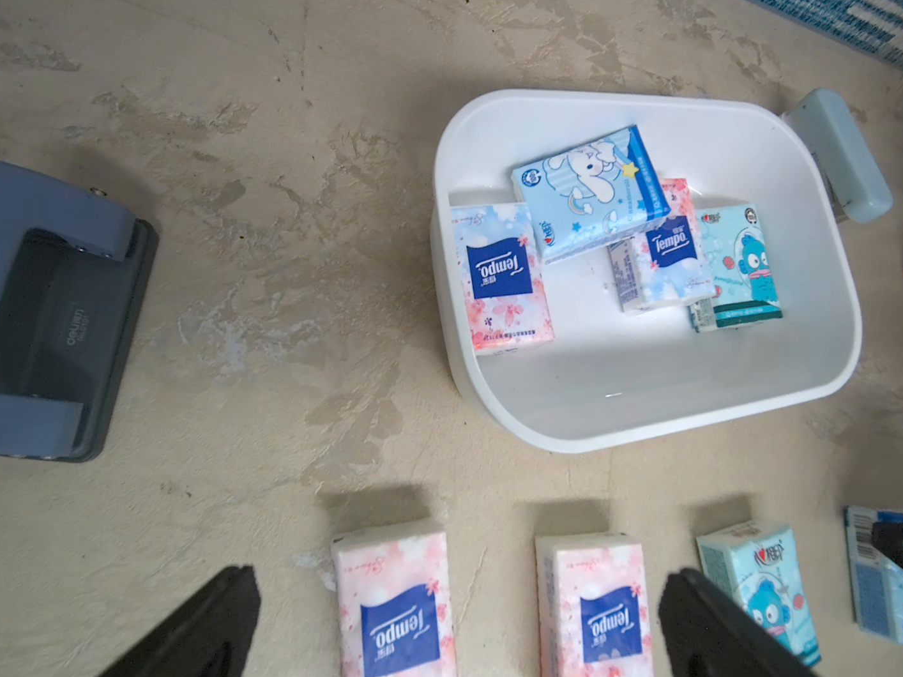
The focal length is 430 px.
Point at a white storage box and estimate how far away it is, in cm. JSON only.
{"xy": [629, 379], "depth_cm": 26.8}
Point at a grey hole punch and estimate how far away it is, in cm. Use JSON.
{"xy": [42, 302], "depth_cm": 18.2}
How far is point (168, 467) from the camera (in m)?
0.194
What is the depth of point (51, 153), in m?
0.204
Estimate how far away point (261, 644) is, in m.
0.192
